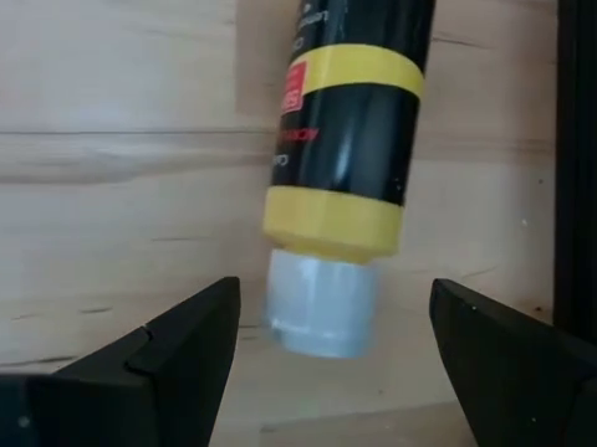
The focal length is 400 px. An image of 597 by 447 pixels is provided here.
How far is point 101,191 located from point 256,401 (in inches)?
2.85

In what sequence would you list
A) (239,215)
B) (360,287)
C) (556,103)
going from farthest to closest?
1. (556,103)
2. (239,215)
3. (360,287)

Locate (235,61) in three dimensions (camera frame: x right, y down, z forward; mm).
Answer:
(-17, -45, 112)

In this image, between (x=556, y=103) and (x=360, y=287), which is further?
(x=556, y=103)

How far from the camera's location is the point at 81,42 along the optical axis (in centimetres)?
10.4

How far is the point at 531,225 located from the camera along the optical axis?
5.26 inches

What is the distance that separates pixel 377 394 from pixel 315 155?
0.08 metres

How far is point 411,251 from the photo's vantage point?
12.5cm

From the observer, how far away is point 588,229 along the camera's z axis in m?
0.13

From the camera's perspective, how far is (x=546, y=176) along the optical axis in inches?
5.30

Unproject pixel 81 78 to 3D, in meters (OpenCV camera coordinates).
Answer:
(-0.056, -0.038, 0.104)

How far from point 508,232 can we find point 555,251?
0.064 ft

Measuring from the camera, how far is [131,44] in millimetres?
106

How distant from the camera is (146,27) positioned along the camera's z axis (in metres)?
0.11

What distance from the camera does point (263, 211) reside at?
115 mm

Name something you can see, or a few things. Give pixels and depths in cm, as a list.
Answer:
- small paint bottle [353, 137]: 8.6 cm
- cap [323, 304]: 8.9 cm

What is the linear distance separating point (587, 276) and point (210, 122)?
0.12 meters

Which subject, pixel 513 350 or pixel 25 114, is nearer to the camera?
pixel 513 350
